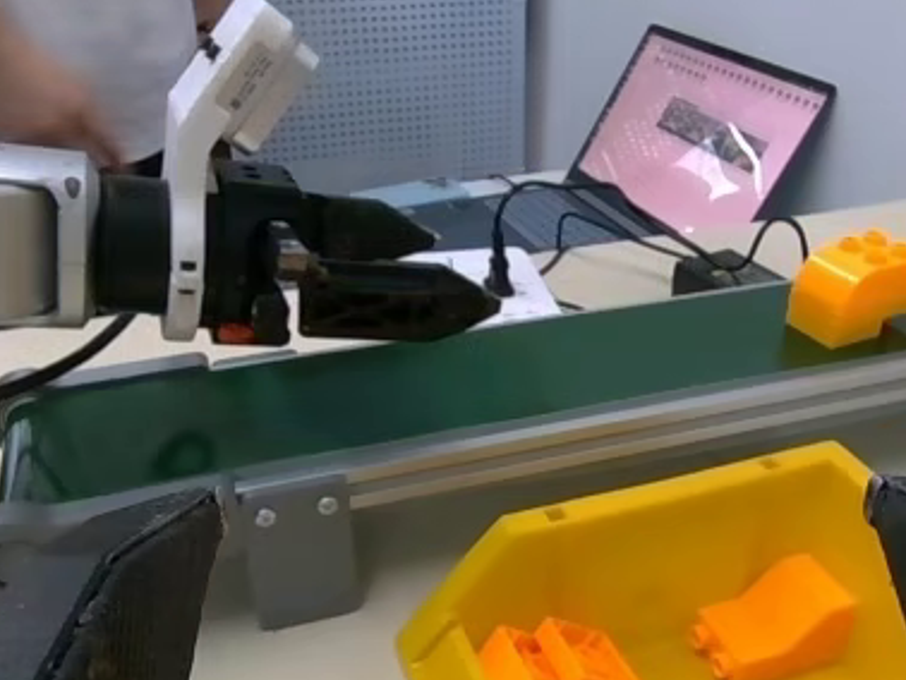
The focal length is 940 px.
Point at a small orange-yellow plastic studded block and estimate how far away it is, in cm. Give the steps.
Pixel: (856, 283)
Edge pixels: (831, 248), (878, 335)
Apparent size = sqrt((878 - 831)^2 + (335 - 248)^2) = 99 px
Physical size ≈ 4.7 cm
Depth = focal length * physical size / apparent size = 940 * 4.7 / 99 = 44.6 cm
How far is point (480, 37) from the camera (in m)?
1.459
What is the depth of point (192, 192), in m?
0.314
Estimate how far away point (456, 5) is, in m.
1.422
